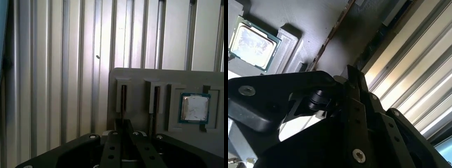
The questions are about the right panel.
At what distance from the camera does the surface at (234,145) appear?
It's 2.7 inches away.
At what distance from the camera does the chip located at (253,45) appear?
It's 5.7 inches away.
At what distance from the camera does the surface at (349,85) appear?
It's 4.4 inches away.
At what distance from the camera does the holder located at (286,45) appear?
It's 5.7 inches away.
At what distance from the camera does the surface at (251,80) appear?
It's 3.2 inches away.
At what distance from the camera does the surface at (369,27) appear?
It's 5.7 inches away.
